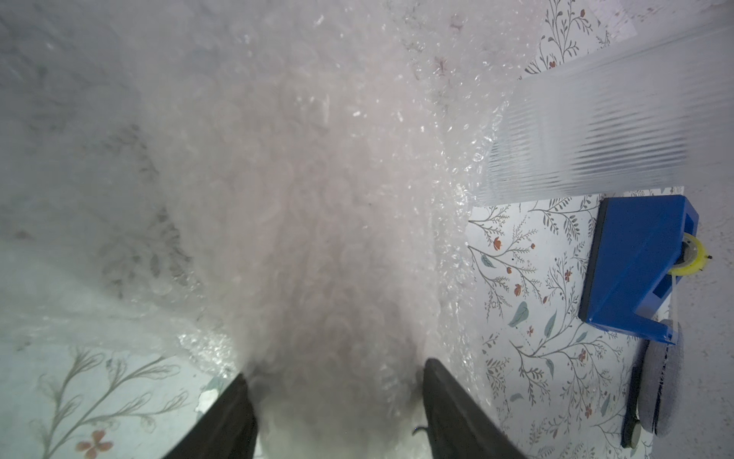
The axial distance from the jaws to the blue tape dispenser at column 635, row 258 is 17.8 cm.
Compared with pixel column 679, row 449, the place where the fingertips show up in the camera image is higher.
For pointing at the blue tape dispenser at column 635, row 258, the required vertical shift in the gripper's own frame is down.
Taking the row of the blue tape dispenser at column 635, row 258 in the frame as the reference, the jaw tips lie below it.
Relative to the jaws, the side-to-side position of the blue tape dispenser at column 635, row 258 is 31.9 cm to the right.
